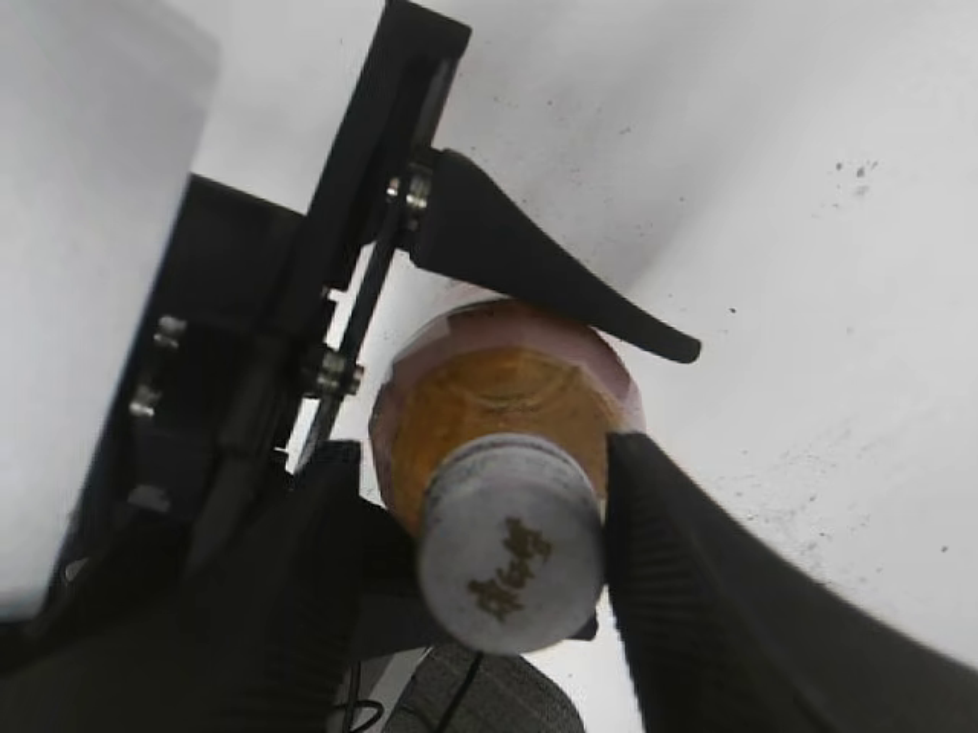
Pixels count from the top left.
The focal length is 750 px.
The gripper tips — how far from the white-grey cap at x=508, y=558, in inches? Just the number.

0.5

